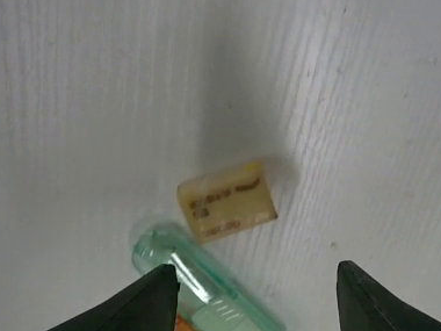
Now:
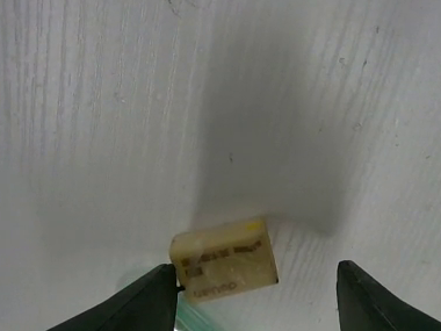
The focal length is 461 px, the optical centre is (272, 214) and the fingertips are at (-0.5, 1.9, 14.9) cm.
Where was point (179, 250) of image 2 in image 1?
[185, 194]
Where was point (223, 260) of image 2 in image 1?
[226, 200]
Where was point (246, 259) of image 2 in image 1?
[247, 197]
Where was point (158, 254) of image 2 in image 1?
[165, 201]
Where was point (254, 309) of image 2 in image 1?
[256, 248]
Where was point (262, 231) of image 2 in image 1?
[260, 171]
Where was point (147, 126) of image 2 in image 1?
[152, 77]
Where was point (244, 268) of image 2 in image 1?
[245, 207]
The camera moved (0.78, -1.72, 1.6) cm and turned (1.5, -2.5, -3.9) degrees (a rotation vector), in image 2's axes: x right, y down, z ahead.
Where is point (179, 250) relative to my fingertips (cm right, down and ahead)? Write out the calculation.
Same point in image 1: (185, 194)
Lens distortion: small
With the camera's turn undone = (185, 194) rotated by (-1.5, 2.5, 3.9) degrees = (207, 201)
Disparity in y = 201 - 250 = -49 px
Pixels from centre = 201 - 214 = -13 px
Depth = (focal length * move down - pixels from centre * move ahead) / disparity = (461 * (-1.72) - (-13) * 1.6) / (-49) = (-792.92 - (-20.8)) / (-49) = -772.12 / (-49) = 15.8 cm
Right of the camera = (x - centre x) * depth / focal length = (179 - 272) * 15.8 / 461 = -3.2 cm
Down from the camera = (y - centre y) * depth / focal length = (250 - 214) * 15.8 / 461 = 1.2 cm
From the fingertips = (right, down, depth) - fingertips = (-3.2, 1.2, 15.8) - (-0.5, 1.9, 14.9) = (-2.7, -0.7, 0.9) cm
Would closing now pinch that exact spot? maybe
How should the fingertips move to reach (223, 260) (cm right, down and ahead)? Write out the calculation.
Same point in image 1: (226, 200)
Lens distortion: small
With the camera's turn undone = (226, 200) rotated by (-1.5, 2.5, 3.9) degrees = (247, 210)
Disparity in y = 210 - 260 = -50 px
Pixels from centre = 210 - 214 = -4 px
Depth = (focal length * move down - pixels from centre * move ahead) / disparity = (461 * (-1.72) - (-4) * 1.6) / (-50) = (-792.92 - (-6.4)) / (-50) = -786.52 / (-50) = 15.7 cm
Right of the camera = (x - centre x) * depth / focal length = (223 - 272) * 15.7 / 461 = -1.7 cm
Down from the camera = (y - centre y) * depth / focal length = (260 - 214) * 15.7 / 461 = 1.6 cm
From the fingertips = (right, down, depth) - fingertips = (-1.7, 1.6, 15.7) - (-0.5, 1.9, 14.9) = (-1.2, -0.3, 0.8) cm
Would closing now pinch that exact spot? maybe
